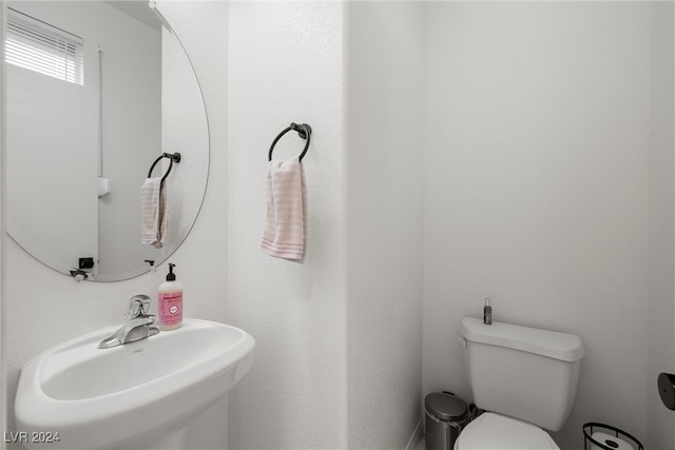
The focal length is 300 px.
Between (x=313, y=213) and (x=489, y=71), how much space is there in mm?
1174

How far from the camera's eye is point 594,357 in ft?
4.25

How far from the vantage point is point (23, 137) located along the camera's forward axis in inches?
27.6

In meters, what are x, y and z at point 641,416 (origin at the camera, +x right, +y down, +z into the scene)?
(1.22, 0.77, 1.22)

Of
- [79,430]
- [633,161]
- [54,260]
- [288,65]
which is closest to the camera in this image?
[79,430]

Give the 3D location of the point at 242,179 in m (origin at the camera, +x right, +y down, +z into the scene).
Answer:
(-0.36, -0.17, 1.15)

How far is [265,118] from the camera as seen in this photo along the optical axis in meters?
1.08

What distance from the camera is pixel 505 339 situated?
4.03ft

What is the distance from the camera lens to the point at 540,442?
1023 mm

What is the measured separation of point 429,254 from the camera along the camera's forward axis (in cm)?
161

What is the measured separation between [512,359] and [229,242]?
3.99ft

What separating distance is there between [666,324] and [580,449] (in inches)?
26.9

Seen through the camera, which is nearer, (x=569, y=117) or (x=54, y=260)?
(x=54, y=260)

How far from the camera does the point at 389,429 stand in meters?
1.23

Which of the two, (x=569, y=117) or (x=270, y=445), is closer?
(x=270, y=445)

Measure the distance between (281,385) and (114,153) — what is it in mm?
898

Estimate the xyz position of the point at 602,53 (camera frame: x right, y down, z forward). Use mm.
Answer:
(1111, -720, 1275)

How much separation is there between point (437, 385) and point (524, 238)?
34.1 inches

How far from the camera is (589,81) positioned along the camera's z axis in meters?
1.29

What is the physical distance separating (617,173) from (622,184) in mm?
51

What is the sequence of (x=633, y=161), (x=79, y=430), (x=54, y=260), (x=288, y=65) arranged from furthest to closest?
(x=633, y=161) → (x=288, y=65) → (x=54, y=260) → (x=79, y=430)

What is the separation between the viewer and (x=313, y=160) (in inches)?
38.6

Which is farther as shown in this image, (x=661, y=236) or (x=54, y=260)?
(x=661, y=236)
